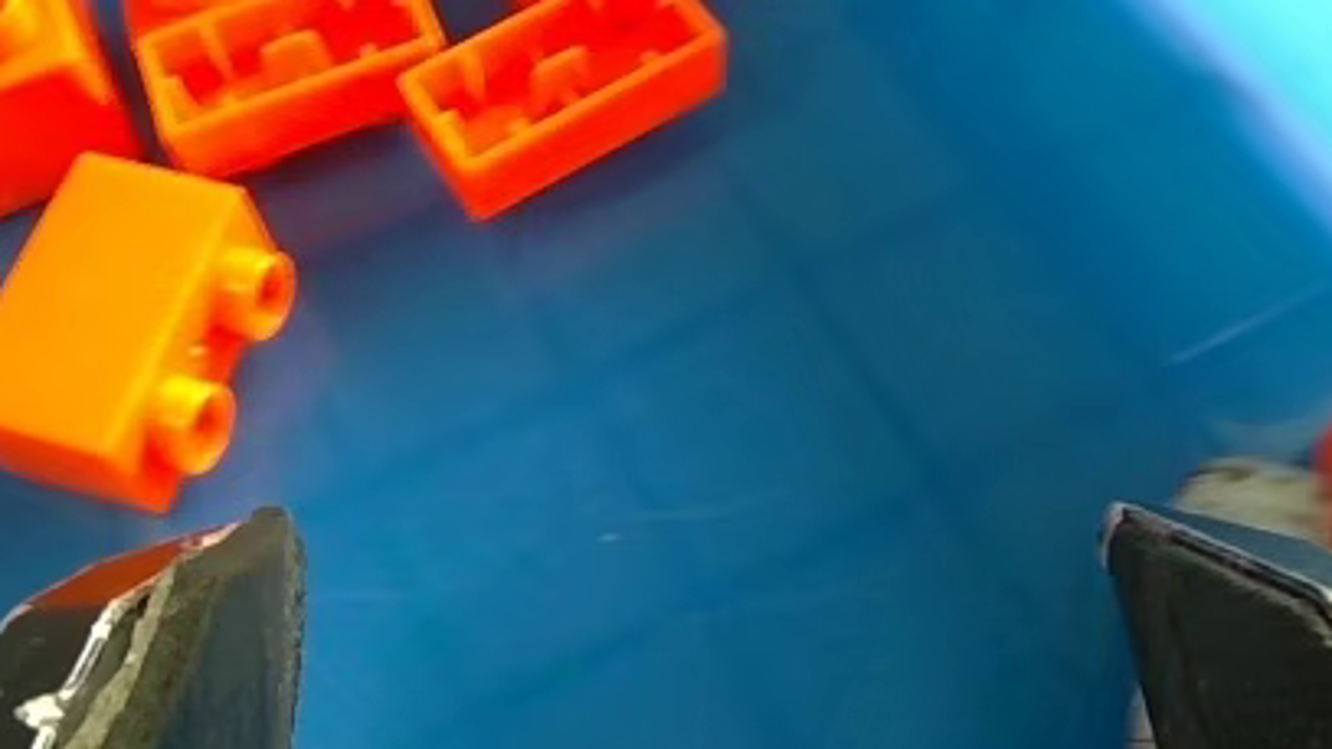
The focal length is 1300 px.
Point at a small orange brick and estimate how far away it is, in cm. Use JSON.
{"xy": [93, 371], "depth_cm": 12.6}
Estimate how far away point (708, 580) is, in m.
0.128
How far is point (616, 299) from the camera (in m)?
0.142
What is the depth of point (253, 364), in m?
0.143
